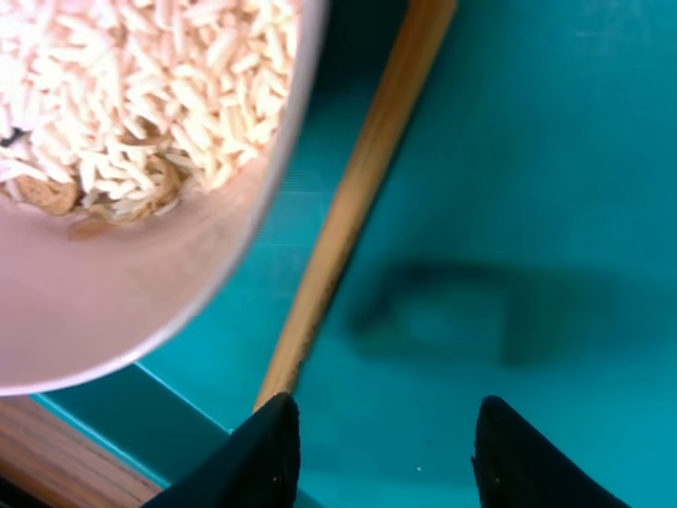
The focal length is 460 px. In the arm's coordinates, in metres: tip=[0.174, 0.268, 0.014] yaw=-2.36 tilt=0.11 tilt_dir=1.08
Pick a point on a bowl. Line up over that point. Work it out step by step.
Bowl: at (109, 141)
Spot straight below the gripper: (392, 365)
Gap right in the picture: about -0.049 m
Gap up in the picture: about 0.056 m
Picture right, in the arm's axes = (cos(yaw), sin(yaw)) = (cos(-2.36), sin(-2.36)) = (-0.710, -0.704)
Picture up, in the arm's axes = (-sin(yaw), cos(yaw)) = (0.704, -0.710)
Move = gap right * picture right + gap up * picture up = -0.049 * (-0.710, -0.704) + 0.056 * (0.704, -0.710) = (0.074, -0.005) m
New position = tip + move = (0.174, 0.268) + (0.074, -0.005) = (0.248, 0.263) m
Distance to move = sqrt(0.074^2 + (-0.005)^2) = 0.074 m
Lined up before moving (within 0.02 m)? 0.074 >= 0.02, so no
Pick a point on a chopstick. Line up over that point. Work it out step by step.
Chopstick: at (347, 212)
Spot straight below the gripper: (392, 365)
Gap right in the picture: about -0.009 m
Gap up in the picture: about 0.040 m
Picture right, in the arm's axes = (cos(yaw), sin(yaw)) = (cos(-2.36), sin(-2.36)) = (-0.710, -0.704)
Picture up, in the arm's axes = (-sin(yaw), cos(yaw)) = (0.704, -0.710)
Move = gap right * picture right + gap up * picture up = -0.009 * (-0.710, -0.704) + 0.040 * (0.704, -0.710) = (0.035, -0.022) m
New position = tip + move = (0.174, 0.268) + (0.035, -0.022) = (0.209, 0.246) m
Distance to move = sqrt(0.035^2 + (-0.022)^2) = 0.041 m
Lined up before moving (within 0.02 m)? 0.041 >= 0.02, so no
